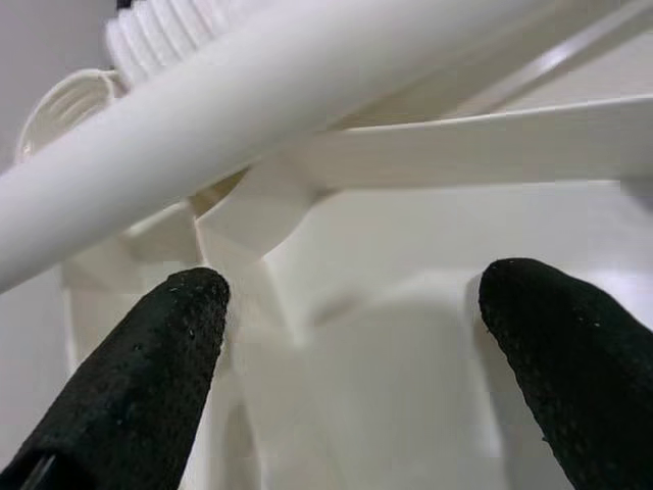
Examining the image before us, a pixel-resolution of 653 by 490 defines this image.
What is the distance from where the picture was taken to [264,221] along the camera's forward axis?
0.137 metres

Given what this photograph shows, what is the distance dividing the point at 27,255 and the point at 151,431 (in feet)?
0.255

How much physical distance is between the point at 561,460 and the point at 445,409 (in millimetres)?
41

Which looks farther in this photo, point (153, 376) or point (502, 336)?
point (502, 336)

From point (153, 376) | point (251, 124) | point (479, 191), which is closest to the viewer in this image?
point (153, 376)

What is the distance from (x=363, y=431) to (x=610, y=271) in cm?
7.8

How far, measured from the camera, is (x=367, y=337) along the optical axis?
0.124m

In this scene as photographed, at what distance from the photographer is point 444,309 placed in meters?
0.113

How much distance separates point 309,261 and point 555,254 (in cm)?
7.4

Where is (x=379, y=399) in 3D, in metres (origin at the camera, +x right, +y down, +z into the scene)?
(0.014, 0.045, 0.119)

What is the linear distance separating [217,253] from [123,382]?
72mm

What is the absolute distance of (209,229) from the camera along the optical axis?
0.129 m

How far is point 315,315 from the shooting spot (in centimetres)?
13.4

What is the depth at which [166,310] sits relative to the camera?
3.00 inches

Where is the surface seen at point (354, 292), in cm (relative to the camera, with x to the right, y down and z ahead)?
(0.7, 1.5, 13.0)

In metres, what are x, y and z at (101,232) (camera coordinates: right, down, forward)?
(-0.061, -0.003, 0.108)

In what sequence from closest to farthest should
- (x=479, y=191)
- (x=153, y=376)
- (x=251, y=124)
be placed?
1. (x=153, y=376)
2. (x=251, y=124)
3. (x=479, y=191)

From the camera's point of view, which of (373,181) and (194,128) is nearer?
(194,128)

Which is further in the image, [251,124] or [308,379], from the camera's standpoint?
[308,379]

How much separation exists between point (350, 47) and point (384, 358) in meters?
0.083

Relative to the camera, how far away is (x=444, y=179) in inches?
4.68

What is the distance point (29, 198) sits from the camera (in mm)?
103

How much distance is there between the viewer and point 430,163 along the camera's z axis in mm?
113
